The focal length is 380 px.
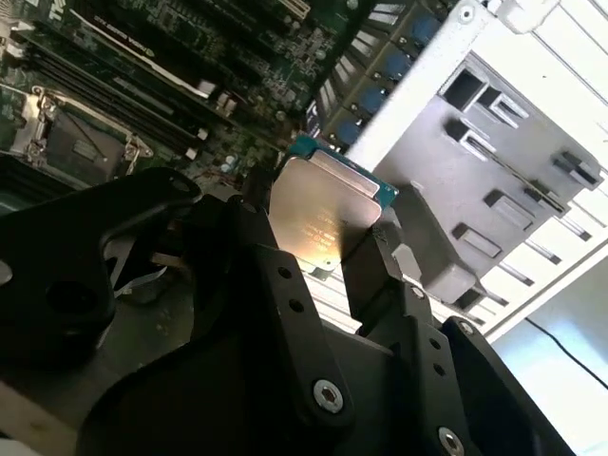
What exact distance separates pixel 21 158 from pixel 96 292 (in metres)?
0.355

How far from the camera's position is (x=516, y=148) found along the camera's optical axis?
1.173 feet

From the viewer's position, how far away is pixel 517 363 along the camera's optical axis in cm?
53.9

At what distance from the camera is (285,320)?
73 millimetres

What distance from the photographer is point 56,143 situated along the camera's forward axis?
1.073 ft

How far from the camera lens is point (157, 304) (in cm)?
37.0

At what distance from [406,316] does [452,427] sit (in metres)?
0.036

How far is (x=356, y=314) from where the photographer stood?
13.3 centimetres

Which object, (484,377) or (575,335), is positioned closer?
(484,377)

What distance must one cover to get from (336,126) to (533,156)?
0.252 meters

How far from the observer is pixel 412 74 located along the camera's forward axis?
0.162 meters

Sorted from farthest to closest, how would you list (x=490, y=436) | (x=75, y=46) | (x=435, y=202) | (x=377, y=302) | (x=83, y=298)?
1. (x=435, y=202)
2. (x=75, y=46)
3. (x=377, y=302)
4. (x=490, y=436)
5. (x=83, y=298)

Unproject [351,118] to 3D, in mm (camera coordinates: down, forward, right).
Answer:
(-61, 209, 27)

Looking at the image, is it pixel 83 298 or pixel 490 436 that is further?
pixel 490 436

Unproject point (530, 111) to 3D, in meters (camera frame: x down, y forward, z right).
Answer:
(-0.106, 0.342, 0.209)

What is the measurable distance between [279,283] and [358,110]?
0.494 ft

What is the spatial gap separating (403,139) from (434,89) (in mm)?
191

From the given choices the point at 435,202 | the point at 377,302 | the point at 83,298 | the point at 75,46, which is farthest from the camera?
the point at 435,202

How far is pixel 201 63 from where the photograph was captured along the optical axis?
29.7 cm

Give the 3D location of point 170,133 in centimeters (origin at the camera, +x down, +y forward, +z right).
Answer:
(-8.1, 32.4, -11.5)

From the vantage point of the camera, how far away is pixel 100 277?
67mm
